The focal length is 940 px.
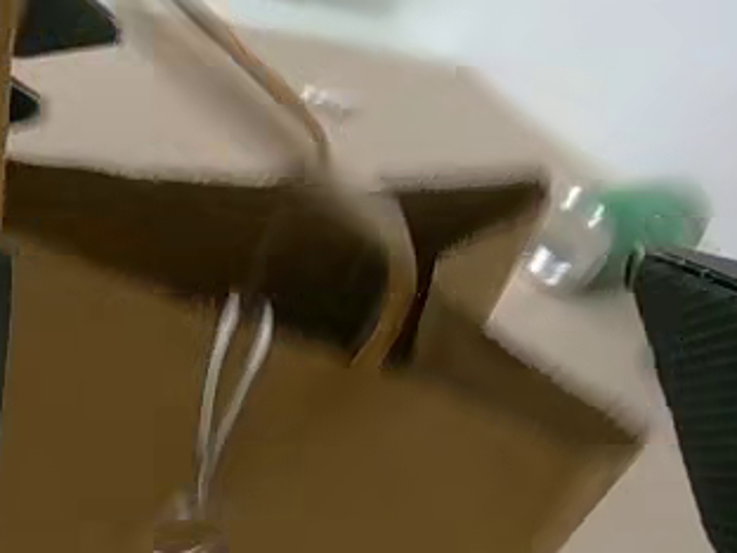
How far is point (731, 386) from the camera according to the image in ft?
0.30

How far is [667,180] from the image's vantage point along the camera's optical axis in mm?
740

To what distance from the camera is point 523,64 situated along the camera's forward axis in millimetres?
826

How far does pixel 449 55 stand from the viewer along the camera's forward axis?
2.898 feet

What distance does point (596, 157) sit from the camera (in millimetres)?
782

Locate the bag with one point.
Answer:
[112,488]

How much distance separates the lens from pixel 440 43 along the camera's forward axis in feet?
2.92

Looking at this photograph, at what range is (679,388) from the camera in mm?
101

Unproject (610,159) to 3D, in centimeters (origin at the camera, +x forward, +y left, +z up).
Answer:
(77.3, -18.9, 9.4)

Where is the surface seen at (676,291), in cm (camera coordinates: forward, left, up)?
(10.0, -3.0, -0.1)

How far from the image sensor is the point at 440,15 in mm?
888
